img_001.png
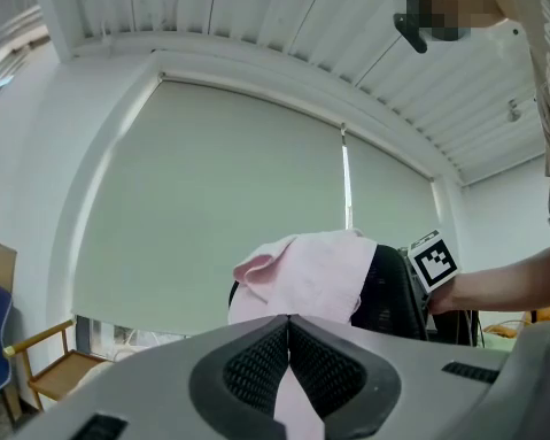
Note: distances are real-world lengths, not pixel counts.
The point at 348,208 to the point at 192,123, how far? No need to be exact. 1.4 m
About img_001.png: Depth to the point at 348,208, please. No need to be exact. 1.4 m
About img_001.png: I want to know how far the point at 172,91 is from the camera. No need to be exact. 1.2 m
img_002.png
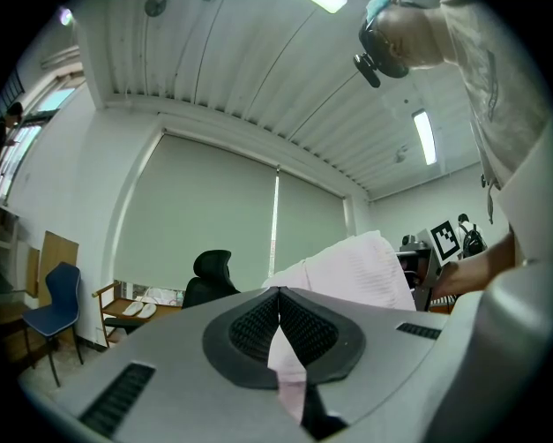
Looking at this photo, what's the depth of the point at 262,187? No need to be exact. 1.9 m
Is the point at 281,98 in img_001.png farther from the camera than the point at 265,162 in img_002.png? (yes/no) no
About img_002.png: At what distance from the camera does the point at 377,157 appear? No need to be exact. 2.0 m
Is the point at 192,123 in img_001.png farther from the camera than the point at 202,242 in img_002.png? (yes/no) no
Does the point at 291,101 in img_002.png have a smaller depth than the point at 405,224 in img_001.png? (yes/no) yes
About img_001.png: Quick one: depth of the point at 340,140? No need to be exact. 1.6 m
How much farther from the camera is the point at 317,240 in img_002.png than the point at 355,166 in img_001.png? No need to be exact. 0.7 m
